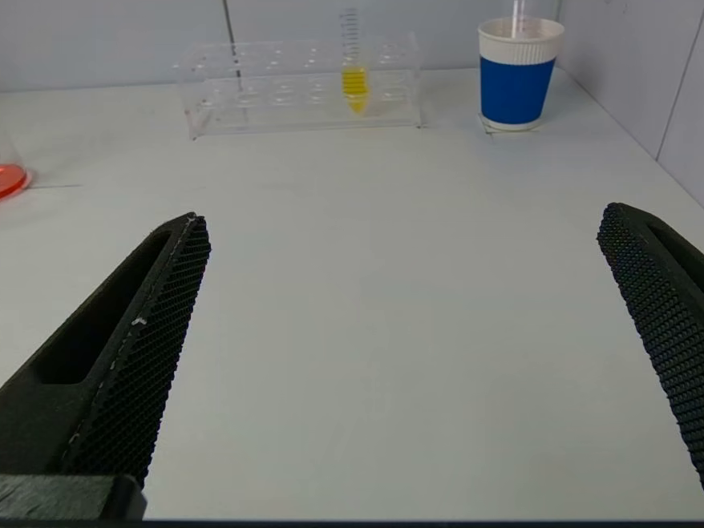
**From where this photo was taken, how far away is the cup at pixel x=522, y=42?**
Roughly 450 mm from the viewpoint.

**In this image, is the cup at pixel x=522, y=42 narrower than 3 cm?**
no

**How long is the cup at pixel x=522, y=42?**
Probably 106 mm.

